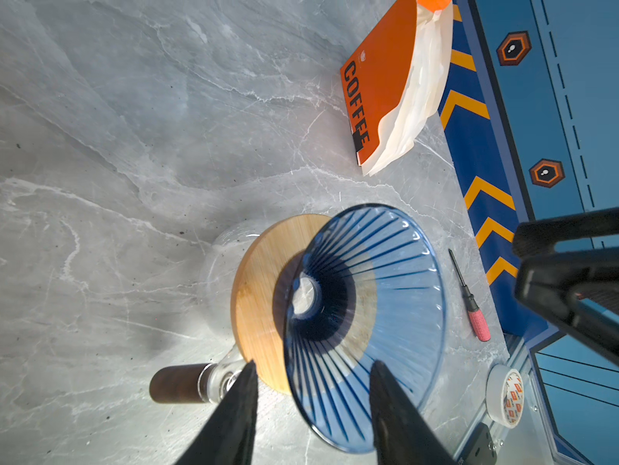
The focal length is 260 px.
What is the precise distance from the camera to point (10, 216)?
18.4 cm

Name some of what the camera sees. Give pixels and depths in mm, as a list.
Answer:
- orange pack (377,80): 291 mm
- filters (416,96): 265 mm

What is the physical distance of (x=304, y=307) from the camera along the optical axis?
7.02 inches

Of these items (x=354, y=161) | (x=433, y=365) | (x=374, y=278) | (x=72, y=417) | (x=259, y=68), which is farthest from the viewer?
(x=354, y=161)

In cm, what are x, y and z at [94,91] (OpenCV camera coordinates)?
(-17.3, -10.7, 21.2)

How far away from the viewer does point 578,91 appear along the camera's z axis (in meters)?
0.366

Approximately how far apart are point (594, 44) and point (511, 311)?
456mm

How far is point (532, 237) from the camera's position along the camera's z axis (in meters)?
0.121

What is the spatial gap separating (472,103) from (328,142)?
0.339m

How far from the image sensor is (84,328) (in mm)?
199

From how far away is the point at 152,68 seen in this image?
0.235m

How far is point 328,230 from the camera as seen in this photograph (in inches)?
4.25

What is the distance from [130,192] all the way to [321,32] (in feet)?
0.969

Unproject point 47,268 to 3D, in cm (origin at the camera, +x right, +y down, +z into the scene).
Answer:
(-18.7, 2.4, 19.1)

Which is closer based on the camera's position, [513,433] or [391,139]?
[391,139]

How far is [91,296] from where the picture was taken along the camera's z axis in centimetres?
20.2

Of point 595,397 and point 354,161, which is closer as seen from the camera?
point 354,161

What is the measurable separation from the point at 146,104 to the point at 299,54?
0.186m
